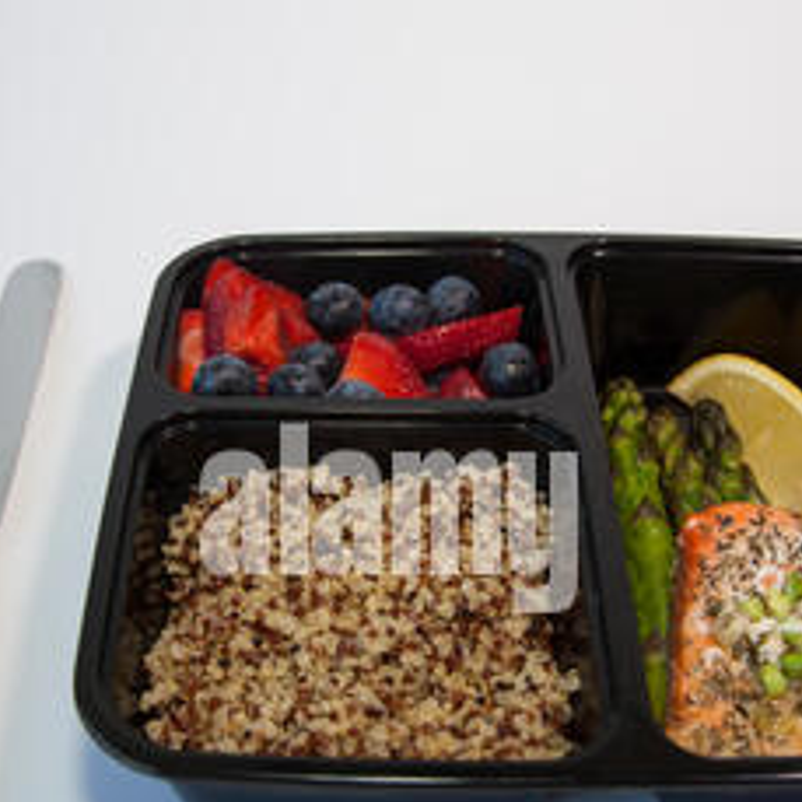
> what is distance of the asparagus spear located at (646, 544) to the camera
The camera is 36.8 cm from the asparagus spear located at (646, 544).
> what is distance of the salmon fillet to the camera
The camera is 33.9 cm from the salmon fillet.
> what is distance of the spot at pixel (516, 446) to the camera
The camera is 37.0 cm from the spot at pixel (516, 446).
